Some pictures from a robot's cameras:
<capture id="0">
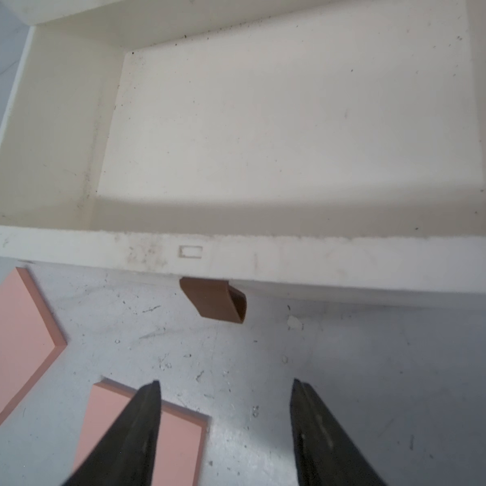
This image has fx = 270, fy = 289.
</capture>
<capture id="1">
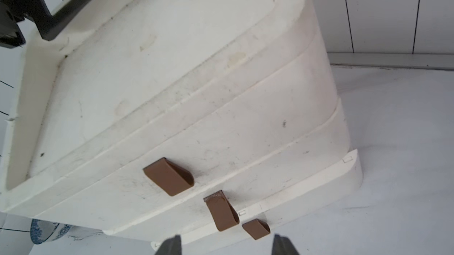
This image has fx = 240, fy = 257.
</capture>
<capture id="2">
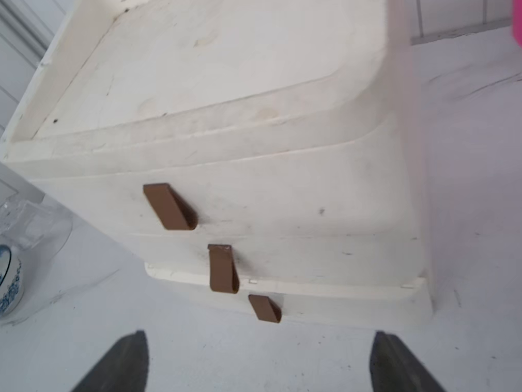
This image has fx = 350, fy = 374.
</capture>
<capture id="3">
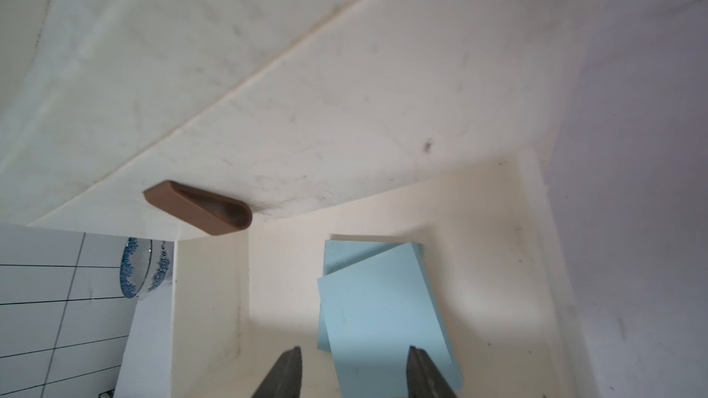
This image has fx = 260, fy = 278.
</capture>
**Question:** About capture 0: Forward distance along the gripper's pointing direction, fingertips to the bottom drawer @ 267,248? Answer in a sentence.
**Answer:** In the gripper's forward direction, the gap from the tips to the bottom drawer @ 267,248 measures 1.8 cm.

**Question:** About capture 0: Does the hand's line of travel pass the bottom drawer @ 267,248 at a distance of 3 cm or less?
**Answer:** No.

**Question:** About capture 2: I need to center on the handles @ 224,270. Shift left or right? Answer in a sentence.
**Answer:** Compared with the jaws, the handles @ 224,270 are off to the left.

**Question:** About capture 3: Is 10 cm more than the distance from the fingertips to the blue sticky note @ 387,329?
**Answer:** Yes.

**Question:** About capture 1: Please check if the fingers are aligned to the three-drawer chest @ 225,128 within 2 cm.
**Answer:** Yes.

